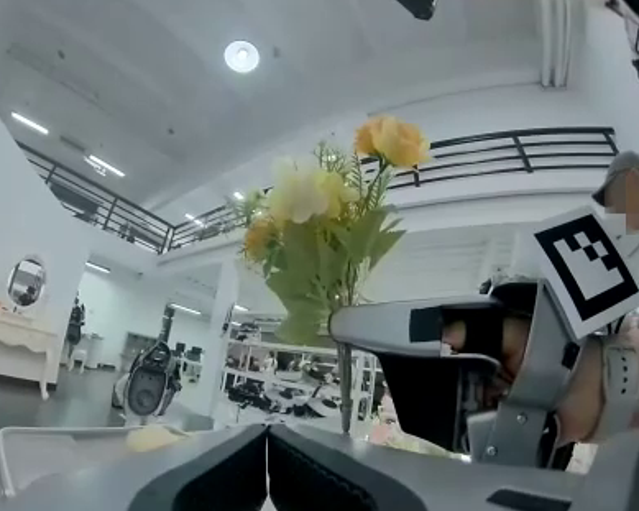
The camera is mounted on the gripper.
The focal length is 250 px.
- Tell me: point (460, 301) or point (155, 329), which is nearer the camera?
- Point (460, 301).
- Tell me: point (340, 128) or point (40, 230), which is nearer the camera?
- Point (40, 230).
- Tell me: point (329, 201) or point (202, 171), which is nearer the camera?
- Point (329, 201).
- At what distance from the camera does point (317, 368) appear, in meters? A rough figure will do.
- 2.4 metres.
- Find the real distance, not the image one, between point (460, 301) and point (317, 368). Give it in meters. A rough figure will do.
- 2.6 metres.
